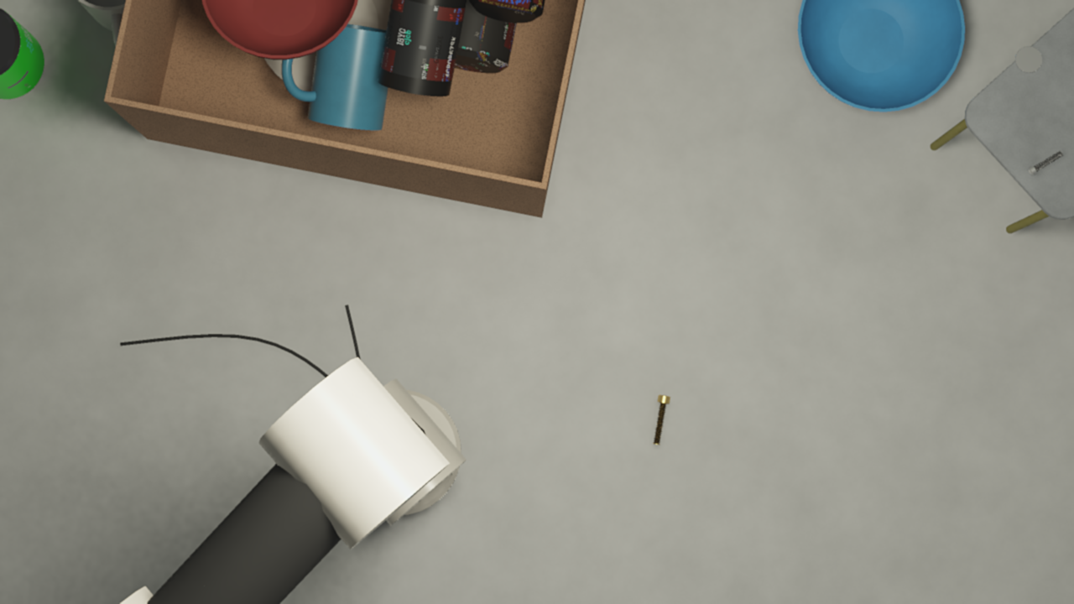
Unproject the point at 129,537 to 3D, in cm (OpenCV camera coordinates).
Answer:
(-39.9, 23.0, 203.1)

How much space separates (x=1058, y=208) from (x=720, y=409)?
39.3 centimetres

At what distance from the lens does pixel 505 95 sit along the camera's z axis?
2.066 meters

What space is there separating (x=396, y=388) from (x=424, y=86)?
28.3 cm

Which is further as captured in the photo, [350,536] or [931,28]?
[931,28]

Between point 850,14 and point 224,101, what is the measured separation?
2.068 feet

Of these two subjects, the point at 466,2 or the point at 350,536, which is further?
the point at 466,2

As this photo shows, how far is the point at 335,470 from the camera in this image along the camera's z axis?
1438 millimetres

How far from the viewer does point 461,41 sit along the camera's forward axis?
1.983m

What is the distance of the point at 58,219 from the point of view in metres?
2.053

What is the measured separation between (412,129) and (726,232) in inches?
12.92

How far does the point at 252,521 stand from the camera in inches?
57.89

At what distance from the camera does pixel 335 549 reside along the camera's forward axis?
203.2cm

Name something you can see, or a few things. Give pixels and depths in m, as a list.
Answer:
- mug [346,80]: 1.973 m

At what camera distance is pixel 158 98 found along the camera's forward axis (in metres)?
2.050

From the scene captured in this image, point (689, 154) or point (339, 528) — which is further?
point (689, 154)

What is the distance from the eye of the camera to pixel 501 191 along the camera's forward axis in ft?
6.296

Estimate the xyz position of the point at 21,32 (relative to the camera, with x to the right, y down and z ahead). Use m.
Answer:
(-0.490, -0.256, 1.971)
